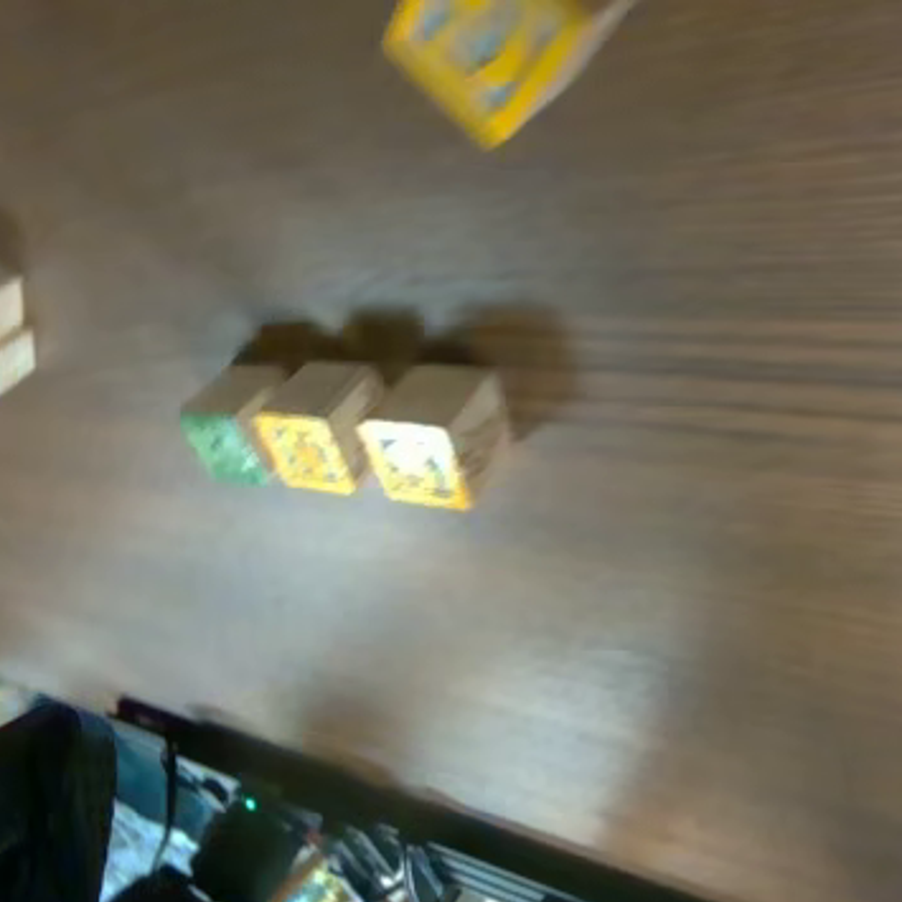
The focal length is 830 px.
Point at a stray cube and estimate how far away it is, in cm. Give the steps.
Position in the image: (321, 402)
Edges: (302, 486), (327, 364)
Apparent size = sqrt((327 - 302)^2 + (486 - 364)^2) = 125 px
Physical size: about 4.2 cm
Depth = focal length * physical size / apparent size = 830 * 4.2 / 125 = 27.9 cm
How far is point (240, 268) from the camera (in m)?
0.27
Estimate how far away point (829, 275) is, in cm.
18.0
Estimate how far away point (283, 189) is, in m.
0.24
